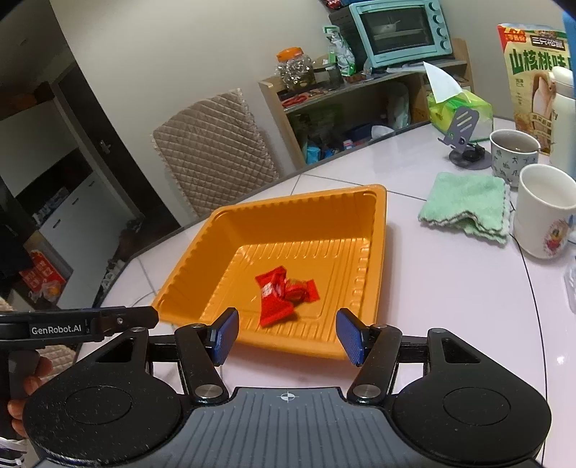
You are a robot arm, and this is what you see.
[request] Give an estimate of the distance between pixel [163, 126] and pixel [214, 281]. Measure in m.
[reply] 0.893
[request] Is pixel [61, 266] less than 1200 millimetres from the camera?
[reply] No.
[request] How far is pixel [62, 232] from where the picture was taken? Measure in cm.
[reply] 173.7
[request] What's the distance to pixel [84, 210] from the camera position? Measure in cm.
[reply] 210.5
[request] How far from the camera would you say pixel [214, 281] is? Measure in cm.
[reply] 39.5
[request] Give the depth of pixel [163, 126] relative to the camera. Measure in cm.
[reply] 95.7
